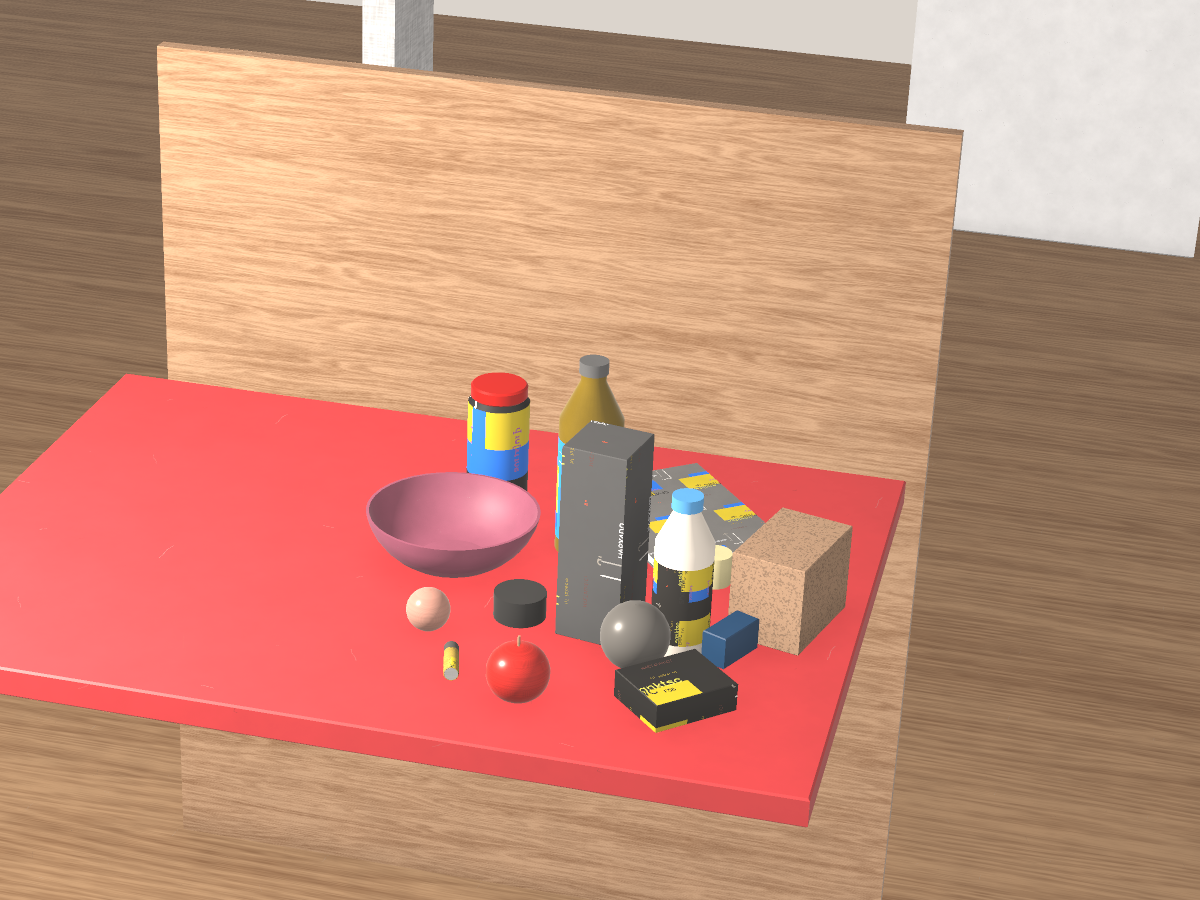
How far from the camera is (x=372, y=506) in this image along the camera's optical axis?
258.1 cm

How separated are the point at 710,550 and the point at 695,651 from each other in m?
0.096

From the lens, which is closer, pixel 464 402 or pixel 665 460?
pixel 665 460

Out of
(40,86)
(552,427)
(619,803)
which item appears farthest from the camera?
(40,86)

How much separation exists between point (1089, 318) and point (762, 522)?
2726mm

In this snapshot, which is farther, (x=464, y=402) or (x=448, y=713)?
(x=464, y=402)

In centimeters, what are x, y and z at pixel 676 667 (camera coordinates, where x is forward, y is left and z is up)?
(235.5, -7.1, -20.1)

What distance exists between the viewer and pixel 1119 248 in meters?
5.618

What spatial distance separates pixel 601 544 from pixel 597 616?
0.078 m

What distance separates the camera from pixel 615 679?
92.54 inches

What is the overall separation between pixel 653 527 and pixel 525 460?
151 millimetres

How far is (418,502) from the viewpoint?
2637 millimetres

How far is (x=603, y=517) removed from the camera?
7.834 feet

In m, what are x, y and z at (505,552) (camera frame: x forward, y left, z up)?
(2.517, 0.094, -0.101)

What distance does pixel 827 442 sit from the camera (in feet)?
9.759

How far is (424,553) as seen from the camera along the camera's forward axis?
8.192 ft

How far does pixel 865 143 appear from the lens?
9.238ft
